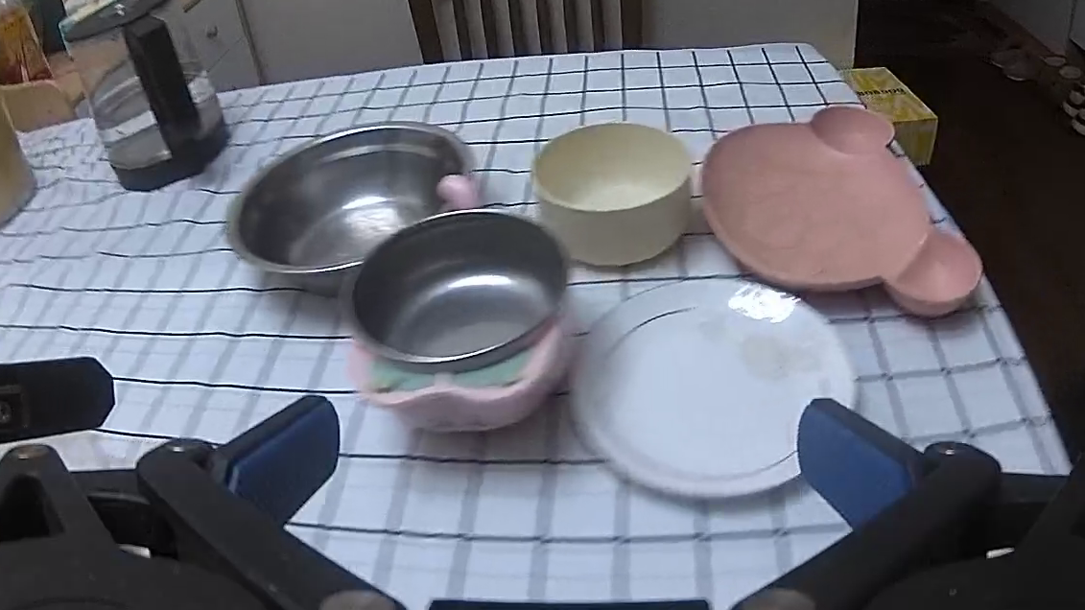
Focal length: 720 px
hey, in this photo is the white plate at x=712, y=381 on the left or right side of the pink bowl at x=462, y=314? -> right
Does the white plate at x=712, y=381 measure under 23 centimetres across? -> yes
